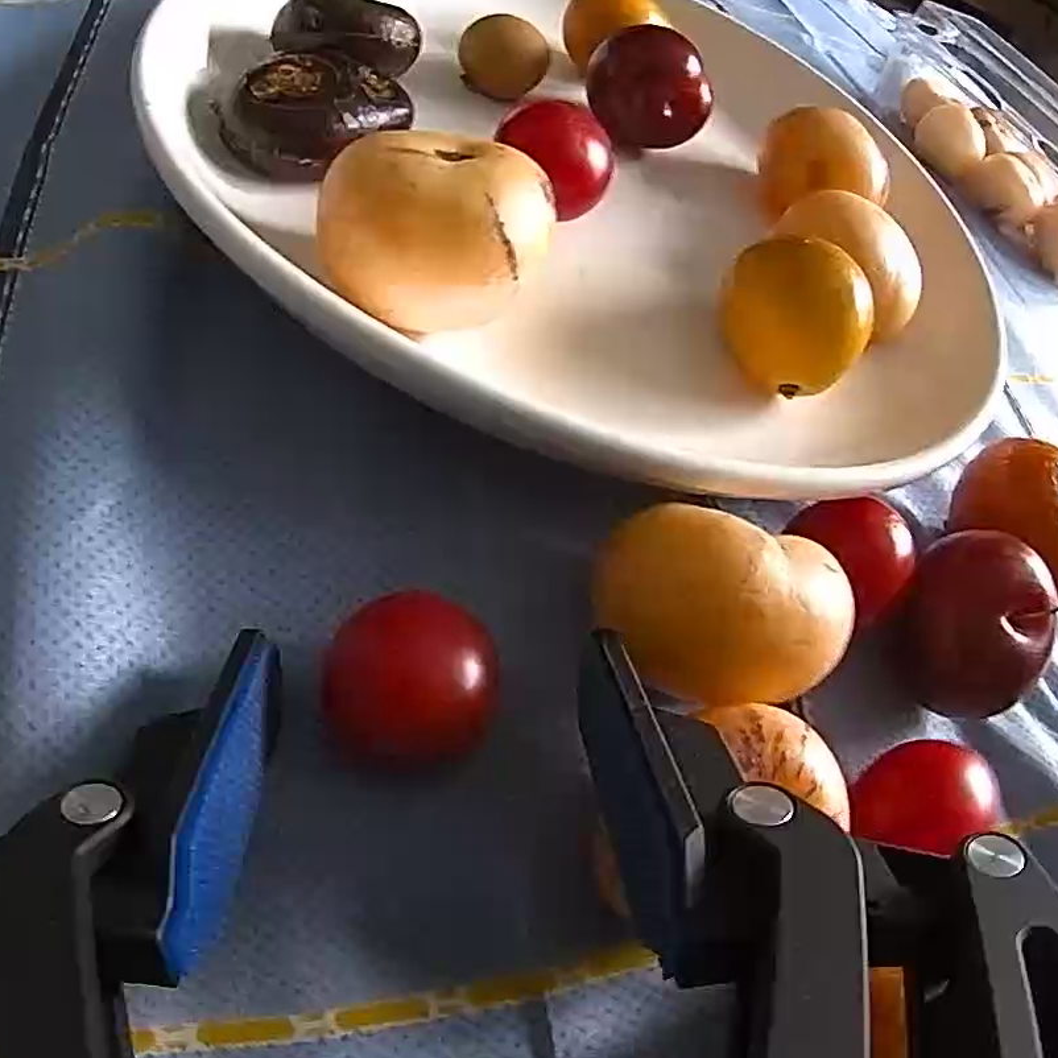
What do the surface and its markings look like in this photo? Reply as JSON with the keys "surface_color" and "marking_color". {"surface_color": "blue-grey", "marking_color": "yellow"}
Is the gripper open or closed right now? The gripper is open, with a wide gap between its two jaws.
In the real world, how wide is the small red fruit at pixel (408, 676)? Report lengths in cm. I'd estimate 2.6 cm.
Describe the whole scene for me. A gripper with two jaws reaches over a blue-grey surface, with a round red item lying between the jaws. Beyond it is a white plate holding yellow, orange, red and dark items that look like fruit, and more of them lie loose on the right. Some pale round items in clear plastic are at the upper right.
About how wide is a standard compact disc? A standard compact disc is 12 centimetres across.
